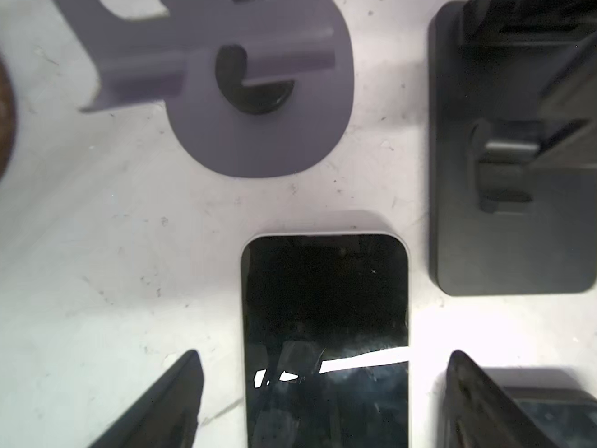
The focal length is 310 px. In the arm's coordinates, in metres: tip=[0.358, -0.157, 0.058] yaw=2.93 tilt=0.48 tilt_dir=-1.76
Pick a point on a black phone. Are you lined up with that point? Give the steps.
Black phone: pixel (326, 332)
Where the gripper would land: (324, 322)
Error right in the picture: about 0.001 m
Error up in the picture: about -0.005 m
Picture right, in the arm's axes = (cos(yaw), sin(yaw)) = (cos(2.93), sin(2.93)) = (-0.978, 0.210)
Picture up, in the arm's axes = (-sin(yaw), cos(yaw)) = (-0.210, -0.978)
Move = error right * picture right + error up * picture up = 0.001 * (-0.978, 0.210) + (-0.005) * (-0.210, -0.978) = (0.000, 0.005) m
Target = tip + move = (0.358, -0.157) + (0.000, 0.005) = (0.358, -0.152) m
Distance to move = sqrt(0.000^2 + 0.005^2) = 0.005 m
Lined up (within 0.02 m)? 0.005 < 0.02, so yes
